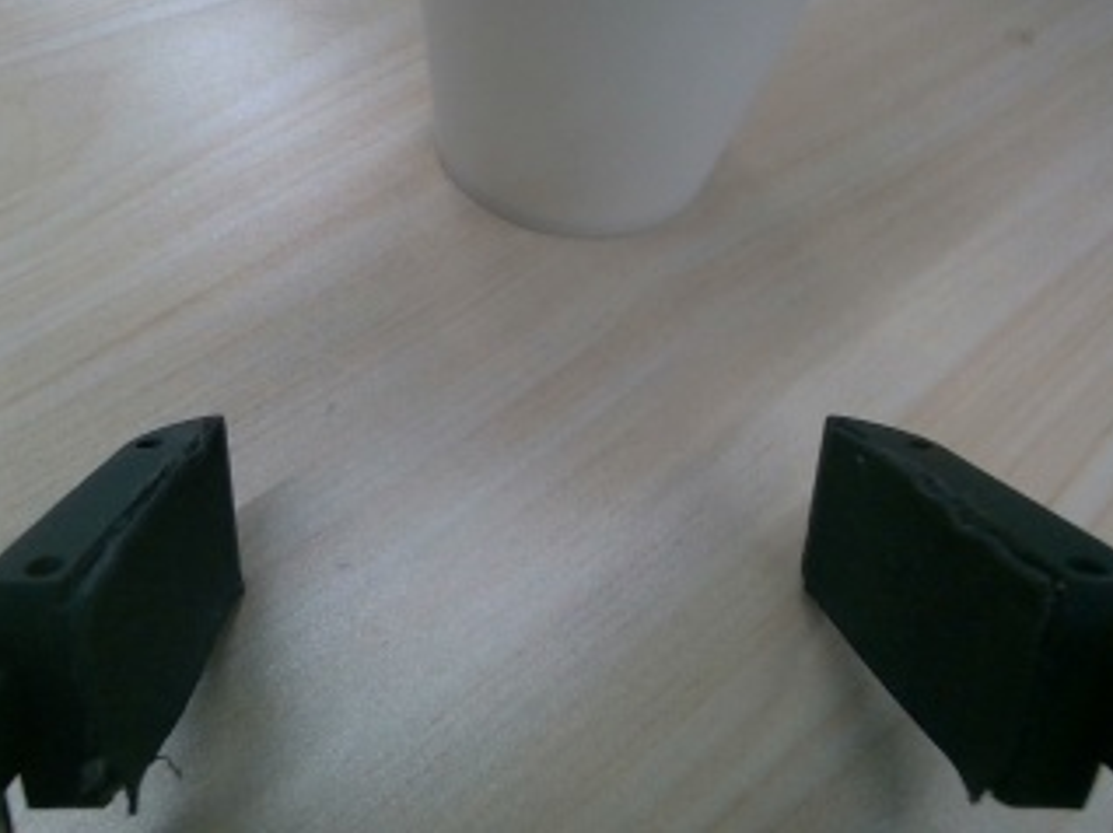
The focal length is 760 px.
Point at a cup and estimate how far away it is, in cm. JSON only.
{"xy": [607, 99], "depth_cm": 11.1}
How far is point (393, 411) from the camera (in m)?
0.12
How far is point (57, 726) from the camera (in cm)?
6.1
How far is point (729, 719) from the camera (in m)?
0.10
